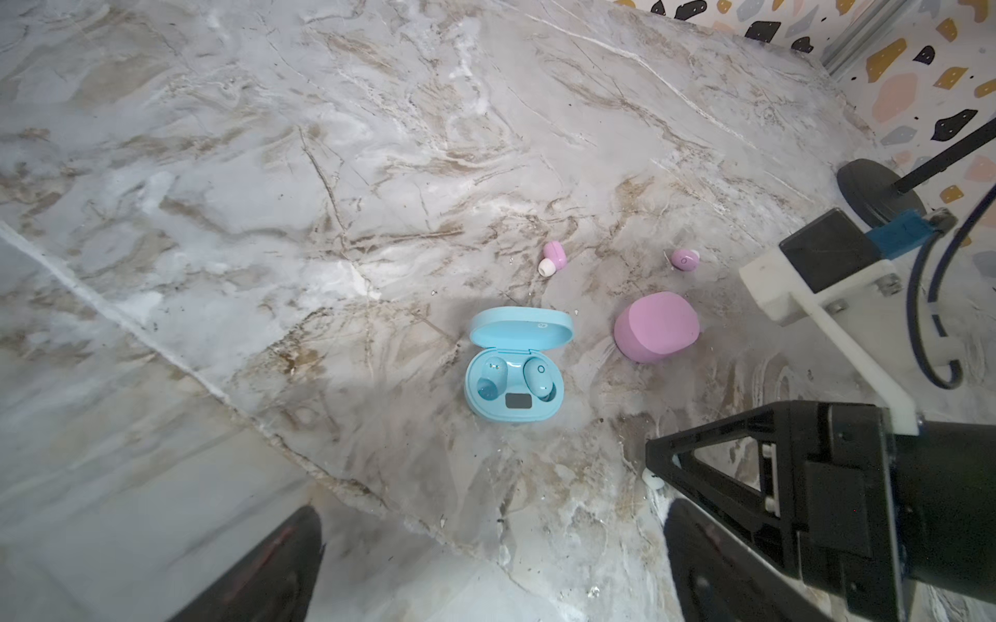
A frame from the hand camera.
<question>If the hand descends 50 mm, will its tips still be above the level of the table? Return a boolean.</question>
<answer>true</answer>
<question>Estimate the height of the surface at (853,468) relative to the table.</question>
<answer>111 mm</answer>
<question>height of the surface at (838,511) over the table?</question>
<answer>104 mm</answer>
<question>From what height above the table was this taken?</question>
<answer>203 mm</answer>
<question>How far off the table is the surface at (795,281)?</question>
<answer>104 mm</answer>
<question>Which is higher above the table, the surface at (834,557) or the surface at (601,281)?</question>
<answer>the surface at (834,557)</answer>
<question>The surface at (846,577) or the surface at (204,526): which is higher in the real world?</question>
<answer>the surface at (846,577)</answer>
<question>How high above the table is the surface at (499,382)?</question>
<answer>16 mm</answer>
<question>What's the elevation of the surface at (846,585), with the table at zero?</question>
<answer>97 mm</answer>
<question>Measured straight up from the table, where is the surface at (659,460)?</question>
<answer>21 mm</answer>
